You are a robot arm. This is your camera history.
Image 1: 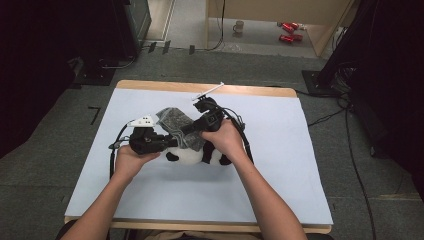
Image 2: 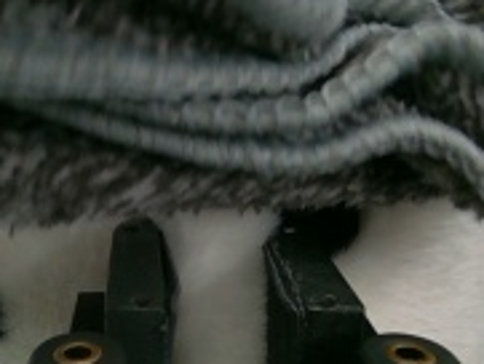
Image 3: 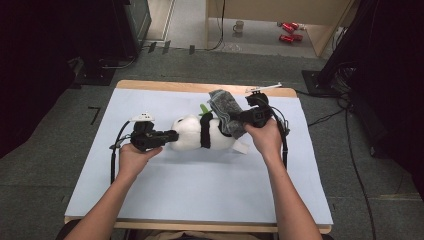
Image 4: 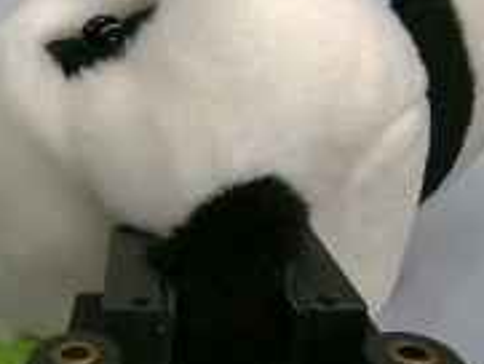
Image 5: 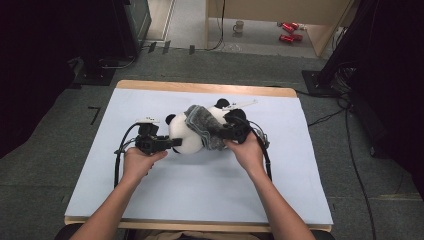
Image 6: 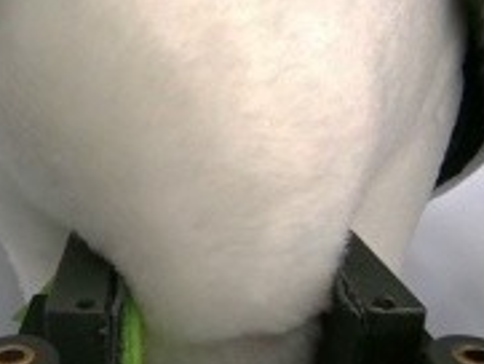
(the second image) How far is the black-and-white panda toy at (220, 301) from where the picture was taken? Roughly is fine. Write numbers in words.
four inches
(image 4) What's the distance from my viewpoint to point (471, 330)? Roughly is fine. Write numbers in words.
eleven inches
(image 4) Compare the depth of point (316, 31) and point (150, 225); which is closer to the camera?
point (150, 225)
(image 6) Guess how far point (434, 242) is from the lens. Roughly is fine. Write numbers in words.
twelve inches
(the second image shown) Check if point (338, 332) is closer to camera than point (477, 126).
yes
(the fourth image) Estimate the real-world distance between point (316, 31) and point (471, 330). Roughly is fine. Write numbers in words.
nine inches
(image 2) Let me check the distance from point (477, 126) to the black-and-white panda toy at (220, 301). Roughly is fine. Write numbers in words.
two inches
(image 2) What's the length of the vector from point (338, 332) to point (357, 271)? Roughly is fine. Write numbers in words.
one inch
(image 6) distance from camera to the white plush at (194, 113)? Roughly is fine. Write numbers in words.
three inches
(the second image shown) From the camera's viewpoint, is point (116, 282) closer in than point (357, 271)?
yes
